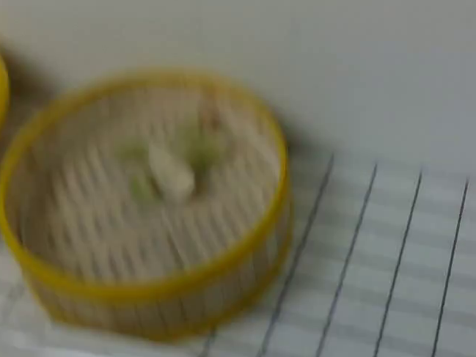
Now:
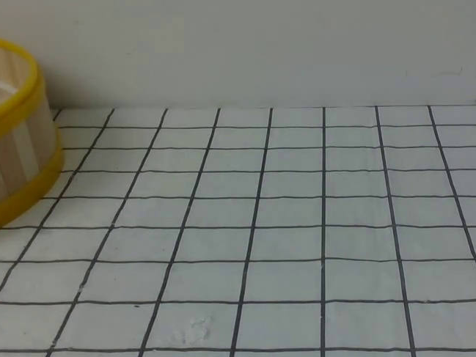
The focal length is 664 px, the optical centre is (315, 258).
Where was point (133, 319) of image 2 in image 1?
out of view
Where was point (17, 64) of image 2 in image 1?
[268, 142]
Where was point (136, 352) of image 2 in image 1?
out of view
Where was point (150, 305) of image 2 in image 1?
out of view
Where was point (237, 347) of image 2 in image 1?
out of view
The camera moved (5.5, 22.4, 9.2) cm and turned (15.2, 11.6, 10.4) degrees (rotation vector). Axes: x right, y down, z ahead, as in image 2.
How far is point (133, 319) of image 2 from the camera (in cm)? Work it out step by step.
Match in image 1: out of view, so can't triangulate
Depth ≈ 37.9 cm
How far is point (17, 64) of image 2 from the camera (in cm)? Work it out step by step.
Match in image 1: (268, 142)
Lens distortion: small
Corrected for the turn = (268, 142) rotated by (-15.2, -11.6, -10.4) degrees = (125, 341)
Shift in y = 341 − 64 = 277 px
Pixels from centre = 341 − 258 = 83 px
Depth = (focal length × move down − pixels from centre × move ahead) ÷ shift = (664 × 22.4 − 83 × 9.2) ÷ 277 = (14873.6 − 763.6) ÷ 277 = 14110 ÷ 277 = 50.9 cm
